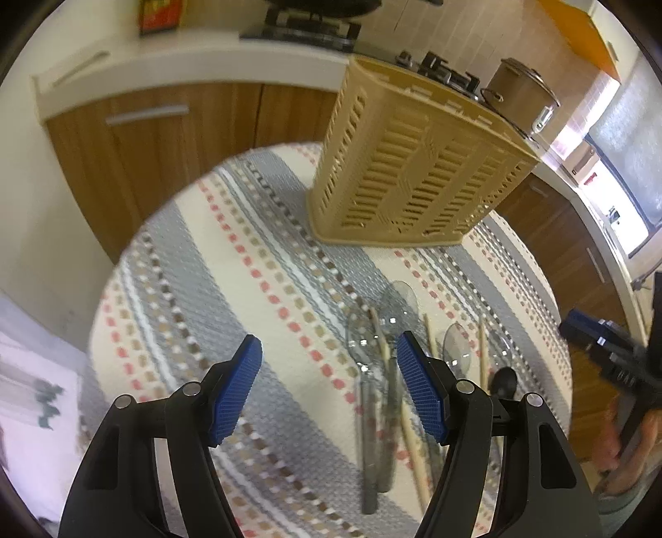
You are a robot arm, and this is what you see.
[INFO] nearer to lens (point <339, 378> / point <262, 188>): point <339, 378>
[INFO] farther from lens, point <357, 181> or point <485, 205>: point <485, 205>
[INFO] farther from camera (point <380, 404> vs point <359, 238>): point <359, 238>
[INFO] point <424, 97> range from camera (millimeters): 166
